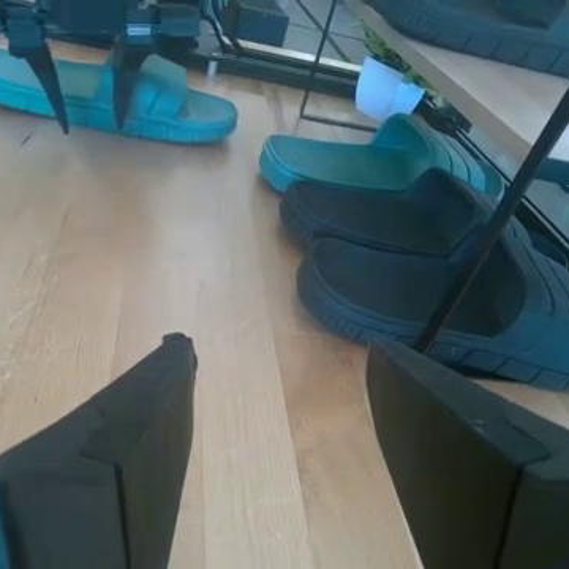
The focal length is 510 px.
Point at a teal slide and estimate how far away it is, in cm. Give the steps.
Pixel: (383, 165)
Edges: (261, 152), (470, 156)
Size in pixels = √((470 − 261)² + (156 − 152)²) = 209 px
Actual size ≈ 18.9 cm
Depth = focal length × actual size / size in pixels = 510 × 18.9 / 209 = 46.1 cm
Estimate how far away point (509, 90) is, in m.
0.33
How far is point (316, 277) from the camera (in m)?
0.33
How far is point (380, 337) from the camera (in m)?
0.32
